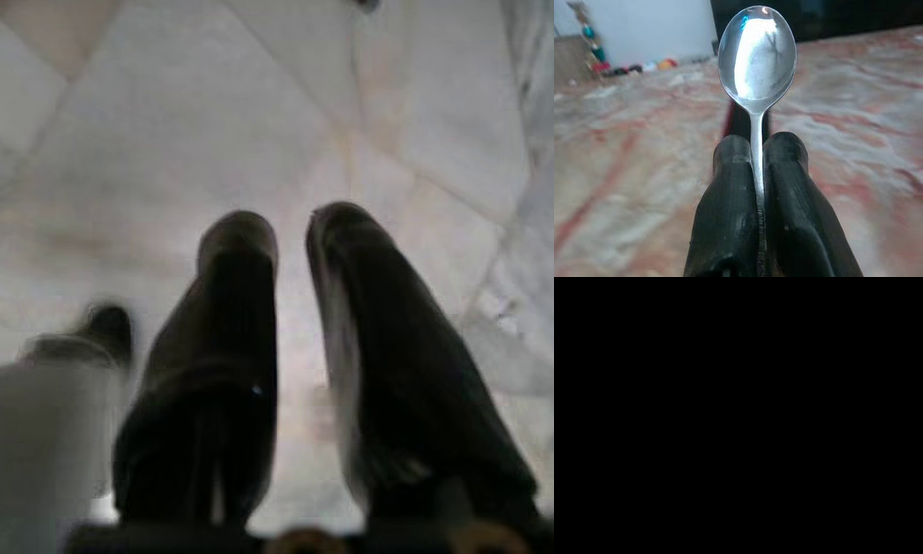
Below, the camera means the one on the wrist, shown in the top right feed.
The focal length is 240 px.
| d(point column 568, row 154, the spoon located at column 757, row 54) | 0.416 metres. |
| camera depth of point column 655, row 210 | 0.252 metres. |
| which farther the spoon located at column 757, row 54 vs point column 624, row 168 | Point column 624, row 168. |
